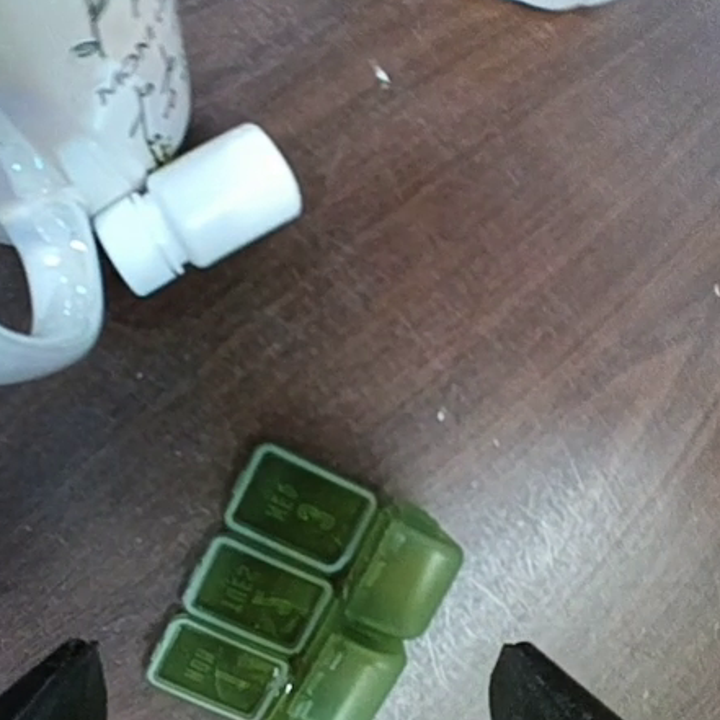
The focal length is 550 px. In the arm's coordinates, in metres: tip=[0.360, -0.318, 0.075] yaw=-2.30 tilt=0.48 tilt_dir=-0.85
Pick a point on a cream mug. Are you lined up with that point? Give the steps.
Cream mug: pixel (26, 108)
Where the gripper would land: (286, 584)
Offset right in the image ≈ -0.049 m
Offset up in the image ≈ 0.103 m
Image right, in the arm's axes = (cos(yaw), sin(yaw)) = (cos(-2.30), sin(-2.30)) = (-0.666, -0.746)
Image up, in the arm's axes = (-sin(yaw), cos(yaw)) = (0.746, -0.666)
Move = offset right × image right + offset up × image up = -0.049 × (-0.666, -0.746) + 0.103 × (0.746, -0.666) = (0.109, -0.032) m
Target = tip + move = (0.360, -0.318) + (0.109, -0.032) = (0.469, -0.350) m
Distance to move = √(0.109² + (-0.032)²) = 0.114 m
Lined up (within 0.02 m)? 0.114 ≥ 0.02, so no
